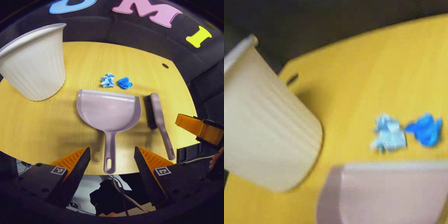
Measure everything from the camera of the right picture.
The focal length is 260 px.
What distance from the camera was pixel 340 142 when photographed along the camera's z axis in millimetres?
445

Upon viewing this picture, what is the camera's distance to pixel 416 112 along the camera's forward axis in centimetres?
37.7

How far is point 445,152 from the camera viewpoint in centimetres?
30.2

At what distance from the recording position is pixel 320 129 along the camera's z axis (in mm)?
486

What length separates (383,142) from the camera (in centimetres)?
36.3

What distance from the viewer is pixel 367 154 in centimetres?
38.6
